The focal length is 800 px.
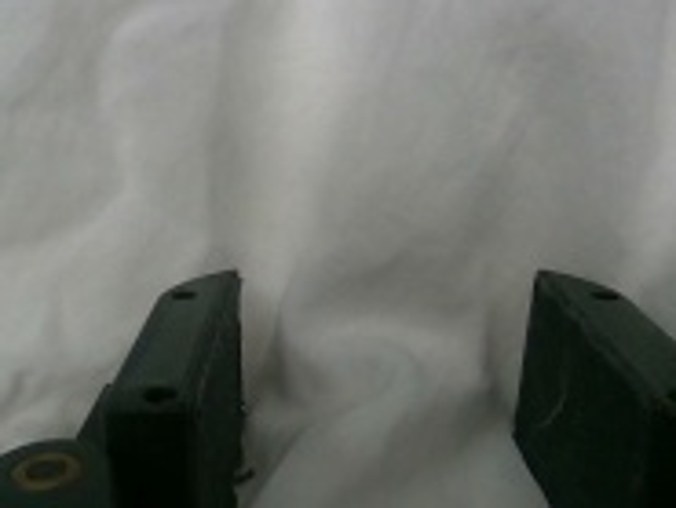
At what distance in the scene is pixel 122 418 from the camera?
0.071 m

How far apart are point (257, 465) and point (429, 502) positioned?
0.077 feet

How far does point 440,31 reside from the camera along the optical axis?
0.121 metres

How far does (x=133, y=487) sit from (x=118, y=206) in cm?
6.4

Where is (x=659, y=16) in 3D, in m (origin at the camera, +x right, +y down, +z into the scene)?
(0.048, -0.035, 0.123)

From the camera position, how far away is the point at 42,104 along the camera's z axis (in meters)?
0.132

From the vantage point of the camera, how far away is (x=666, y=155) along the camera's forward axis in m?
0.118

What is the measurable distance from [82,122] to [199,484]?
0.077 m

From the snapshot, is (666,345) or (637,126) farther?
(637,126)

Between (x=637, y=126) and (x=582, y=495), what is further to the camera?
(x=637, y=126)

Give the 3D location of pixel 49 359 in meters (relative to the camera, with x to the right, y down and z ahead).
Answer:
(-0.044, 0.016, 0.118)

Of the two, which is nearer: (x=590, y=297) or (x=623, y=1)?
(x=590, y=297)

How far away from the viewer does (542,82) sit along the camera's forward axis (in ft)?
0.395

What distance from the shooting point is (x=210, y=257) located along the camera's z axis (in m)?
0.121

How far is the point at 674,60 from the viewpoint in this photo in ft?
0.398

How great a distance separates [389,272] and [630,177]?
3.8 cm

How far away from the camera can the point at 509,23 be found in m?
0.121

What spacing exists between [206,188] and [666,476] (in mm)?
78

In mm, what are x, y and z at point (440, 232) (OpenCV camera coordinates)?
(14, -3, 115)

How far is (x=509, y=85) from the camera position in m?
0.120
